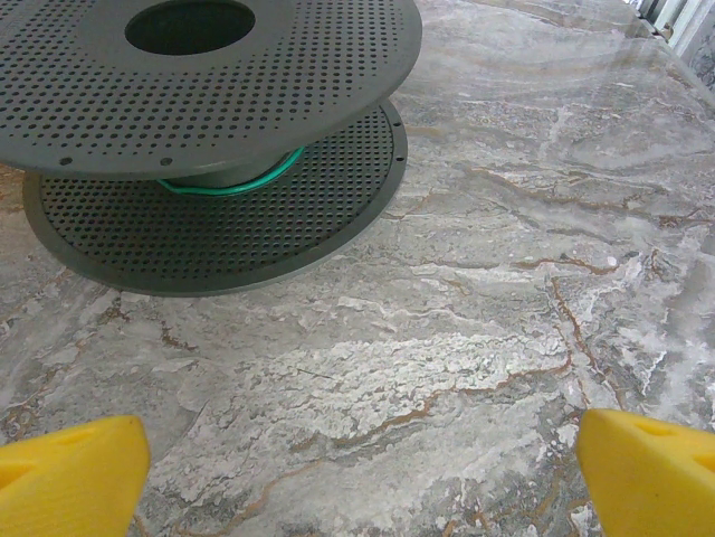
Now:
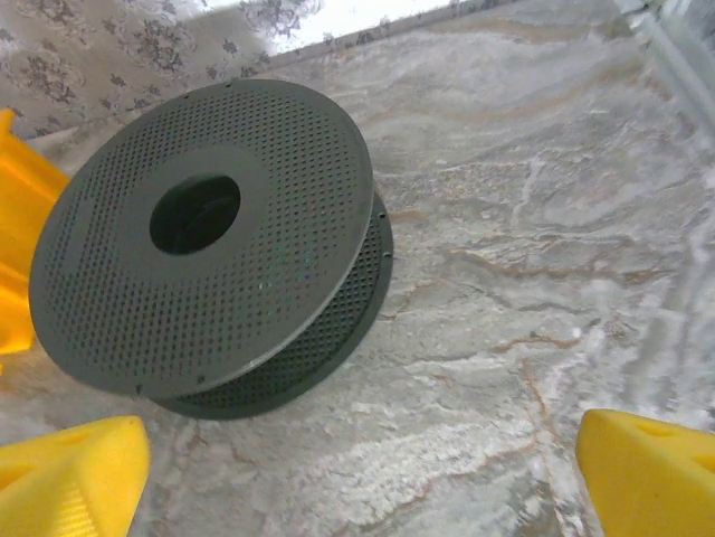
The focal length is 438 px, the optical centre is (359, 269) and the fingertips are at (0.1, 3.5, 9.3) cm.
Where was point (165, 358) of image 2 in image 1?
[116, 136]
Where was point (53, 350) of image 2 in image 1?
out of view
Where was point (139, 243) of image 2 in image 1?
[107, 35]
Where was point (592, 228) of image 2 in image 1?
[624, 173]
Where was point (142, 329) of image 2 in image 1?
[89, 105]
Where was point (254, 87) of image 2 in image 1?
out of view
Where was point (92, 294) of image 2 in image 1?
[22, 66]
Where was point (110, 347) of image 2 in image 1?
[32, 116]
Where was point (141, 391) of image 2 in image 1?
[67, 164]
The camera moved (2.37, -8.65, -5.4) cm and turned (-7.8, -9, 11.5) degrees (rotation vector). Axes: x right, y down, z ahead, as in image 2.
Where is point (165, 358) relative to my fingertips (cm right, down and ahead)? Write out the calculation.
In image 1: (116, 136)
Lens distortion: small
Without the rotation = (116, 136) rotated by (7.8, 9, -11.5) degrees = (165, 125)
Shift in y = 125 - 358 = -233 px
Pixels from centre = 125 - 269 = -144 px
Depth = (focal length * move down - pixels from centre * move ahead) / shift = (438 * (-8.65) - (-144) * (-5.4)) / (-233) = (-3788.7 - 777.6) / (-233) = -4566.3 / (-233) = 19.6 cm
Right of the camera = (x - centre x) * depth / focal length = (165 - 359) * 19.6 / 438 = -8.7 cm
Down from the camera = (y - centre y) * depth / focal length = (358 - 269) * 19.6 / 438 = 4.0 cm
Offset = (right, down, depth) - fingertips = (-8.7, 4.0, 19.6) - (0.1, 3.5, 9.3) = (-8.8, 0.5, 10.3) cm
Between the fingers? no
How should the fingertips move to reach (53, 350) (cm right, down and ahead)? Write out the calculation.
In image 1: out of view, so can't triangulate
Depth by eye ~ 21.1 cm
Right of the camera ~ -14.9 cm
Down from the camera ~ 4.0 cm
Offset = (right, down, depth) - fingertips = (-14.9, 4.0, 21.1) - (0.1, 3.5, 9.3) = (-15.0, 0.5, 11.8) cm
Between the fingers? no
